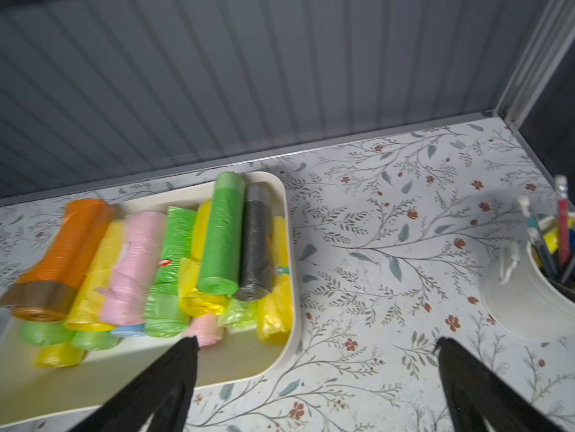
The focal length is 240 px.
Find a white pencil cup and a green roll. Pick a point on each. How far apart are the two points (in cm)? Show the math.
White pencil cup: pixel (529, 308), depth ≈ 24.1 cm
Green roll: pixel (218, 278), depth ≈ 25.0 cm
Gap across the image ≈ 31.3 cm
Depth gap = 25.0 - 24.1 = 0.9 cm
Straight-line distance = √(gap across the image² + depth gap²) = √(31.3² + 0.9²) = 31.3 cm
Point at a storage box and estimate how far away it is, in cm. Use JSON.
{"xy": [240, 352], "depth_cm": 30.0}
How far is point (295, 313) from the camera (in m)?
0.260
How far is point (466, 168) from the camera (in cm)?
42.1
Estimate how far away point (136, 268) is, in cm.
29.3
